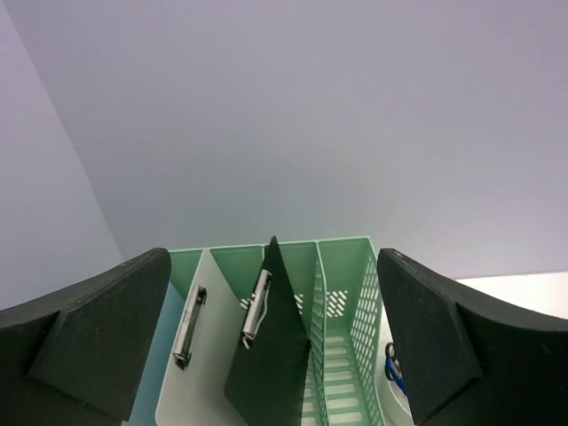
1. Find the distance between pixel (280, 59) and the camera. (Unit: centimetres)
44.9 cm.
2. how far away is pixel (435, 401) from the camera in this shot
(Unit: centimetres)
9.3 cm.
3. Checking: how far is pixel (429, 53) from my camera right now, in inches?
18.1 in.
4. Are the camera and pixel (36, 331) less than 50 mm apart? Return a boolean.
False
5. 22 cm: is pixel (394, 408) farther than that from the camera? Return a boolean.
True
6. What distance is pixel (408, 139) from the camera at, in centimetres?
54.4 cm.
